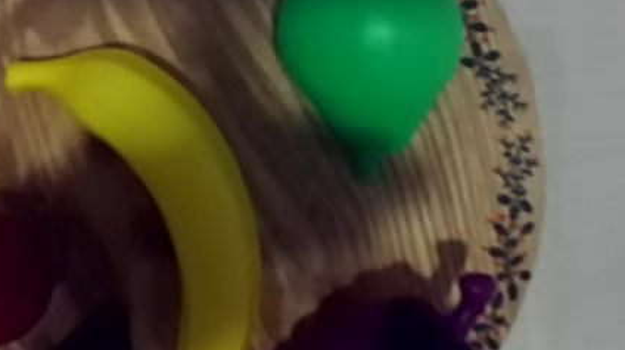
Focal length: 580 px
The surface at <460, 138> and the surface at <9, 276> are 18.4 cm apart.
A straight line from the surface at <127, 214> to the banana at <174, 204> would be 3.8 cm long.
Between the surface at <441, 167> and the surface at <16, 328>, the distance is 17.8 cm.
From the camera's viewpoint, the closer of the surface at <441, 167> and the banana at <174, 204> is the banana at <174, 204>.
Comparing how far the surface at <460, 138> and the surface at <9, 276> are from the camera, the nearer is the surface at <9, 276>.
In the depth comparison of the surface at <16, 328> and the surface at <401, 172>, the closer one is the surface at <16, 328>.
